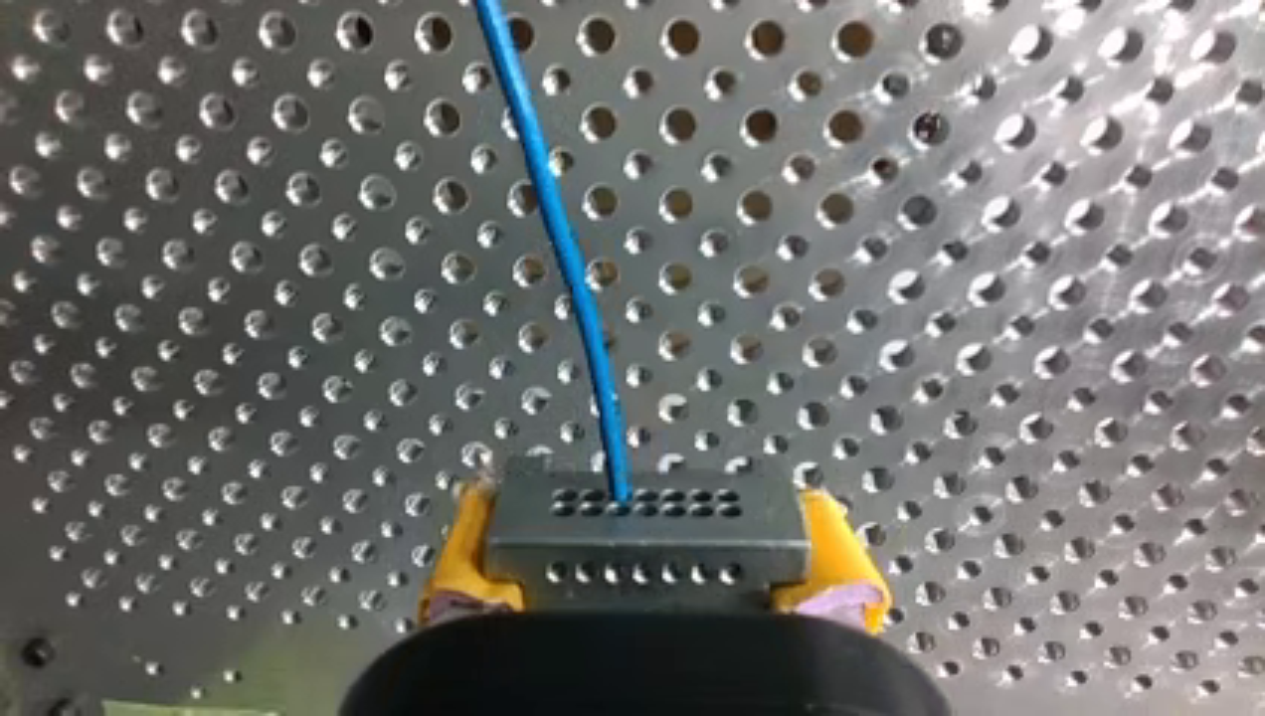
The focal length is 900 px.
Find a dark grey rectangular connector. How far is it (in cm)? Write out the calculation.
Pixel: (690, 547)
Opposite edges: (486, 531), (808, 549)
Apparent span = sqrt((808 - 486)^2 + (549 - 531)^2) = 323 px
Real span ≈ 4.1 cm
Depth = focal length * real span / apparent span = 900 * 4.1 / 323 = 11.4 cm
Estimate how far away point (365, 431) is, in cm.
27.4
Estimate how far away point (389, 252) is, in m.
0.248
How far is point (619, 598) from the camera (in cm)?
11.4
